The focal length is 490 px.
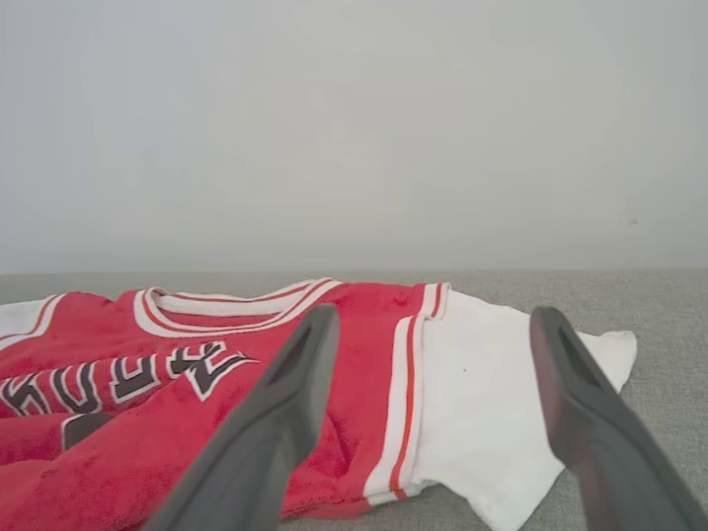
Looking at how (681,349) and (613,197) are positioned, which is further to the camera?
(613,197)

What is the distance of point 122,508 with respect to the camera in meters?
0.197

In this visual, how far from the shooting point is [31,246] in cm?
77.1

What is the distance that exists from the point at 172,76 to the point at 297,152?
0.155m

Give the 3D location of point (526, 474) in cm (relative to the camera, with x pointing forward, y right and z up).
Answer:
(19.1, 7.1, -8.6)

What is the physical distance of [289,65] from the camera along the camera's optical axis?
515mm

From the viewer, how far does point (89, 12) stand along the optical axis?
21.94 inches

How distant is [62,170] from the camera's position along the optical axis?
2.229 ft

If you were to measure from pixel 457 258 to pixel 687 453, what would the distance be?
38.1 cm

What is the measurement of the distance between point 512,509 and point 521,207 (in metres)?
0.381

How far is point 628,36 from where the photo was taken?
1.307 feet

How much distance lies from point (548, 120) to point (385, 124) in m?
0.166

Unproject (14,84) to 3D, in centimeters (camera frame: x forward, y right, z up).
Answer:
(63.4, -39.9, 21.5)

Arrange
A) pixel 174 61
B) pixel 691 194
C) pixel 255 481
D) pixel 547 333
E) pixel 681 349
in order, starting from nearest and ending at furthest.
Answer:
1. pixel 255 481
2. pixel 547 333
3. pixel 681 349
4. pixel 691 194
5. pixel 174 61

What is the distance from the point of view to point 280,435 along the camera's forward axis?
0.080 metres

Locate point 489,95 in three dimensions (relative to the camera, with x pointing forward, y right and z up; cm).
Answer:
(46.3, 13.2, 16.7)

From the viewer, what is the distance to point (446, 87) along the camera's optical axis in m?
0.473

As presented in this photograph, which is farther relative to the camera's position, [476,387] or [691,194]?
[691,194]

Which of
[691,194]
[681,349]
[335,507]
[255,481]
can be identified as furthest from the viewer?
[691,194]

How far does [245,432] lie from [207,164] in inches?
22.38

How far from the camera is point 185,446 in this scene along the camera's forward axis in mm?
211

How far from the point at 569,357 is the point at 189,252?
64.8 cm

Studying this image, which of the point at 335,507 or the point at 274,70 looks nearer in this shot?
the point at 335,507
